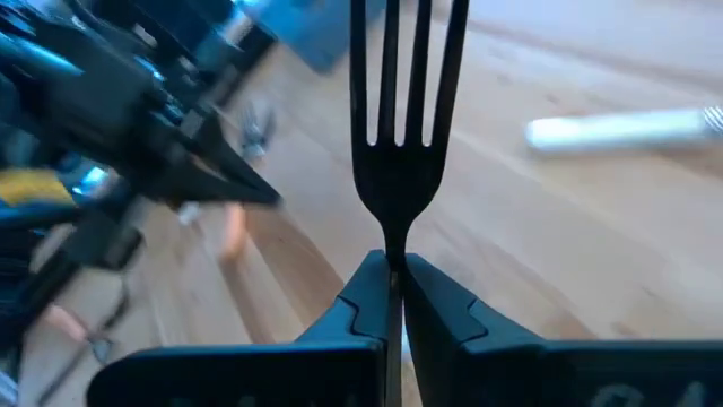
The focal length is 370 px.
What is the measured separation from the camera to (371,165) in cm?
9.9

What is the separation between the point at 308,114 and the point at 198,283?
0.201 meters

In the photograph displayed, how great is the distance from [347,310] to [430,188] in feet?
0.143

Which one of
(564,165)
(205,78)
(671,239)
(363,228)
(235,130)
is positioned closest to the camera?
(671,239)

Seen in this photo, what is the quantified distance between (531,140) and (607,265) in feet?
0.296

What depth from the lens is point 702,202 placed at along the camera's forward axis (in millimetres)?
176

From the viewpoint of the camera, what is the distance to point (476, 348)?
0.056 m

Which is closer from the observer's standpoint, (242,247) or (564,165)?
(564,165)

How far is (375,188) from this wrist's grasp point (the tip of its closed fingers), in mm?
26

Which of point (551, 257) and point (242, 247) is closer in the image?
point (551, 257)

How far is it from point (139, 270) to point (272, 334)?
0.244m

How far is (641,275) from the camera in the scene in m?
0.176

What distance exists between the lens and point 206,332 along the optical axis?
319mm

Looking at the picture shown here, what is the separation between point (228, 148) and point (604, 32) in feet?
0.894

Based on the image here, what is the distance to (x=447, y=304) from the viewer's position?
0.072 m

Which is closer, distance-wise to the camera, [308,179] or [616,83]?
[616,83]

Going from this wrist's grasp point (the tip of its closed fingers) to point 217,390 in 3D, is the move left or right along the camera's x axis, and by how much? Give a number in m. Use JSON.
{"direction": "left", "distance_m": 0.025}

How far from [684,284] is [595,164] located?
0.075 metres

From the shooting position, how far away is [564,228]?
0.203 m

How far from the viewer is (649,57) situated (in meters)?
0.220

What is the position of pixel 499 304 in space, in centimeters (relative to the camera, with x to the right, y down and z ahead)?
(7.3, 5.6, 20.4)

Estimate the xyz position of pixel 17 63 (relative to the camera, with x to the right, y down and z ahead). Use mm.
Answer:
(-193, -77, 201)

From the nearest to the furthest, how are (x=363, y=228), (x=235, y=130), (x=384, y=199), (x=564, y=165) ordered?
(x=384, y=199)
(x=564, y=165)
(x=363, y=228)
(x=235, y=130)

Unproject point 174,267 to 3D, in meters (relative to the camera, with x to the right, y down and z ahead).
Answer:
(-0.207, 0.067, 0.390)

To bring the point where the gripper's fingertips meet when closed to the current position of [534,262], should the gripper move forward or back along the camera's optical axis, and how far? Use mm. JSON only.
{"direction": "forward", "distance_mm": 95}

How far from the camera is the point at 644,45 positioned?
225 millimetres

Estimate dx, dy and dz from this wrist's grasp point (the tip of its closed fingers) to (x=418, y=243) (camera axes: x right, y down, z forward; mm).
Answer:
(23, 8, 139)
